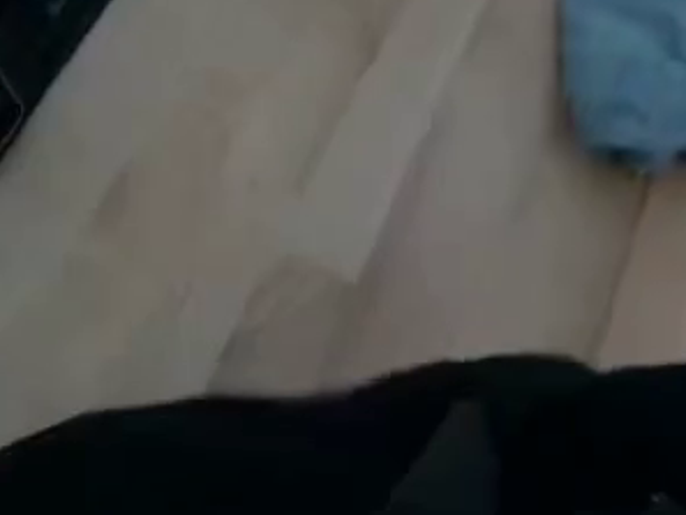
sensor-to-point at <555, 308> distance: 40.5 centimetres
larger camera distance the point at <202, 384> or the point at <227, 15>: The point at <227, 15>
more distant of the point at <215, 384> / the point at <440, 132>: The point at <440, 132>
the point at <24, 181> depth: 40.6 centimetres
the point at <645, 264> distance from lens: 42.0 centimetres
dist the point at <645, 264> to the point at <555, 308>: 6.5 centimetres
